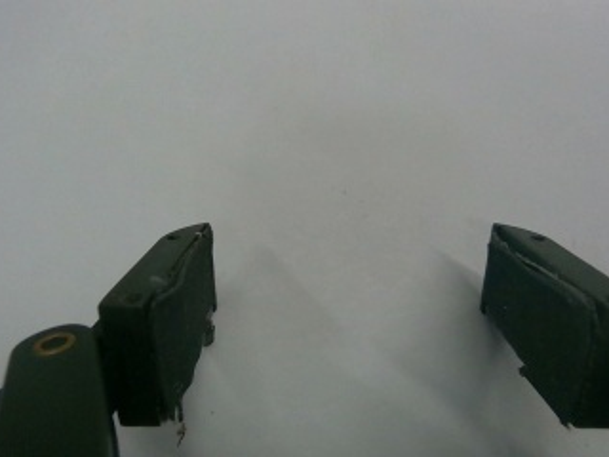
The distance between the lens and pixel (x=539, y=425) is 3.6 in.
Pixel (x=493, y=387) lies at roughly 3.8 in from the camera.
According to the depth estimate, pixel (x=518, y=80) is 5.8 in from the camera.
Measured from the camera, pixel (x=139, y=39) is 6.4 in away.
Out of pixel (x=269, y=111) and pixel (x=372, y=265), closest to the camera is pixel (x=372, y=265).
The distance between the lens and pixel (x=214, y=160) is 5.2 in.
